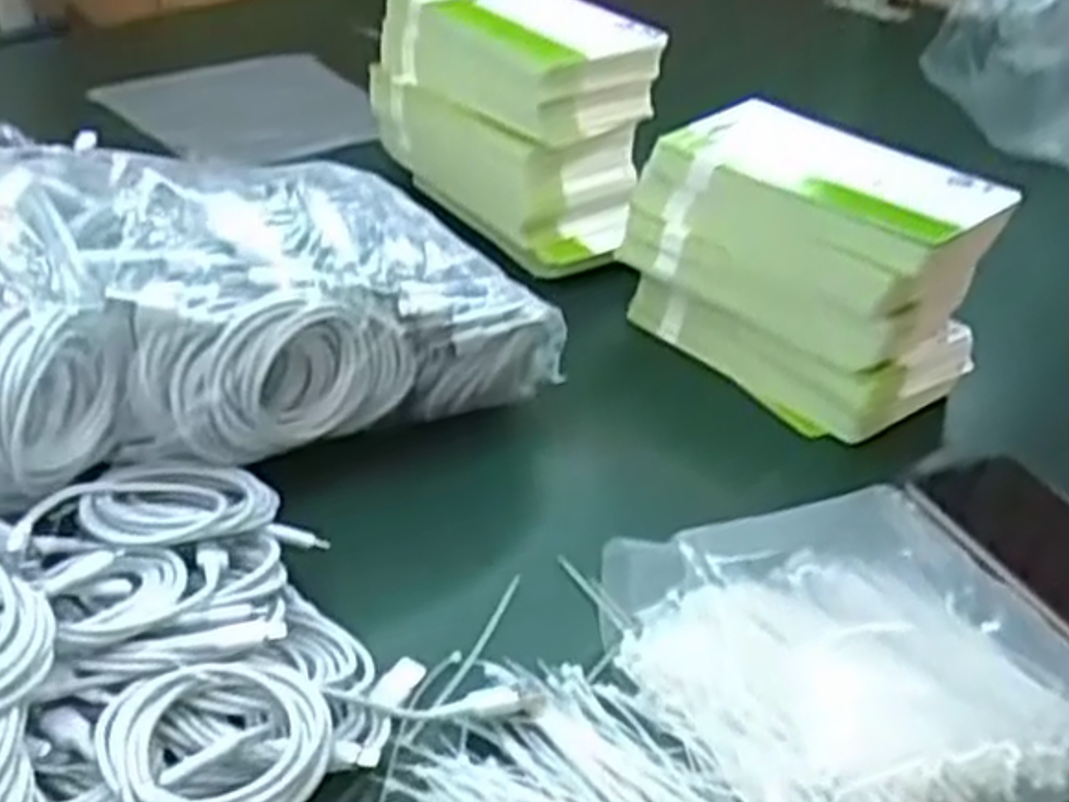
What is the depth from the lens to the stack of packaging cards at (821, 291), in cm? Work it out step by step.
Edge pixels: (626, 223), (973, 345)
Real size across the line of sight ≈ 21.5 cm
Size in pixels = √((973 - 626)² + (345 - 223)²) = 368 px
Focal length ≈ 1210 px
Distance = focal length × real size / size in pixels = 1210 × 21.5 / 368 = 70.7 cm
